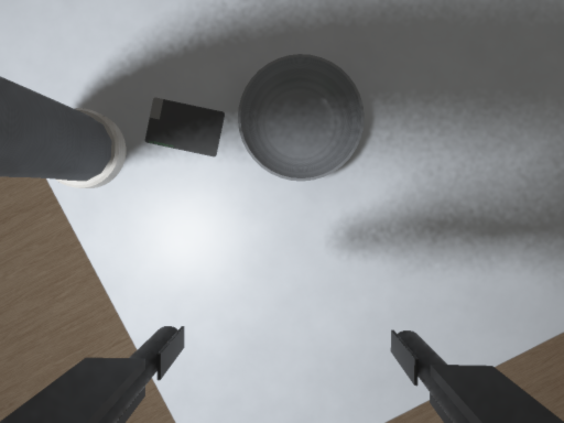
Operator: Which way is the card from the hand, and how far along each of the hand's axes?
Robot: 12.1 centimetres left; 15.6 centimetres up; 23.9 centimetres forward
Operator: What's the planar correction from the current tool axis to the bowl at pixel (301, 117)?
Robot: 1.5 centimetres right; 16.6 centimetres up
Operator: Is the bowl beyond where the jaws end up after a 50 centimetres advance along their pointing direction? (yes/no)
Robot: no
Operator: Please report the distance between the lens and the spot at pixel (306, 397).
Robot: 41.1 centimetres
Operator: What side-to-side motion aligns the claw with the spot at pixel (306, 397)?
Robot: 2.3 centimetres right
Operator: Tell me the along-axis distance from the gripper's tips to the spot at pixel (181, 393).
Robot: 24.1 centimetres
Operator: L/R offset to the spot at pixel (332, 382) from the tips?
Robot: 5.3 centimetres right
